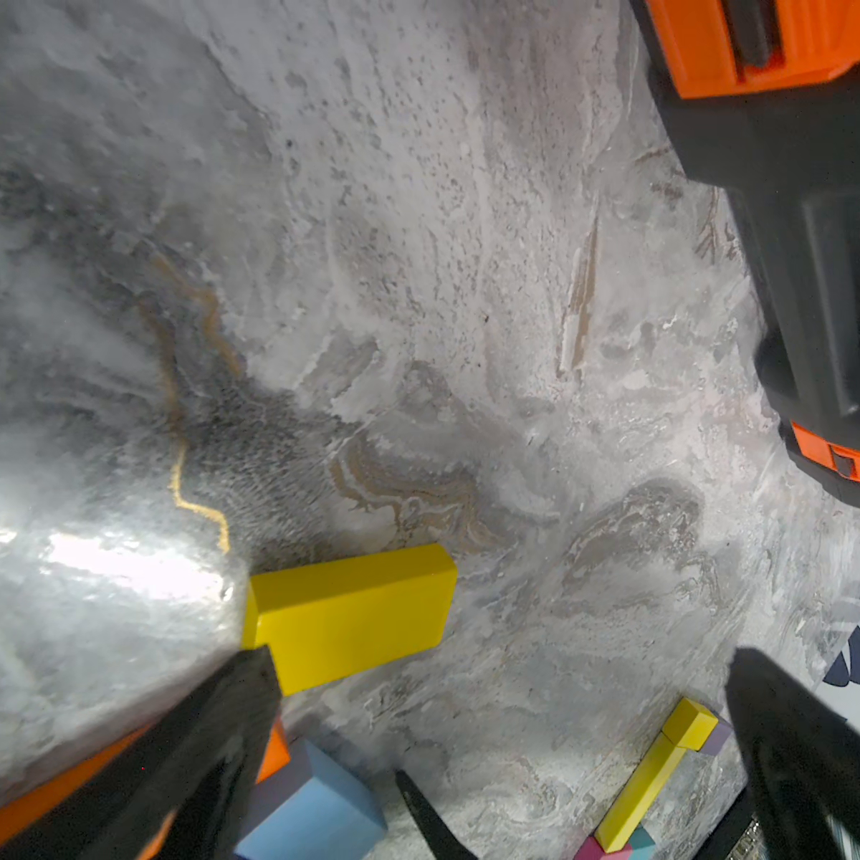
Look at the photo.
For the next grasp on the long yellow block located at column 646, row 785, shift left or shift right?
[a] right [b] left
[a]

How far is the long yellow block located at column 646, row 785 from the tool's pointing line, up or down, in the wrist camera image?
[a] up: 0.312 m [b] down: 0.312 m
[b]

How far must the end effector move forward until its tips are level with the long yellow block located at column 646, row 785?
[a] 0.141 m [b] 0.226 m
[a]

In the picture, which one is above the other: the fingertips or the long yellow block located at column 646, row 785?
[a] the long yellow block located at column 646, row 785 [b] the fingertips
[b]

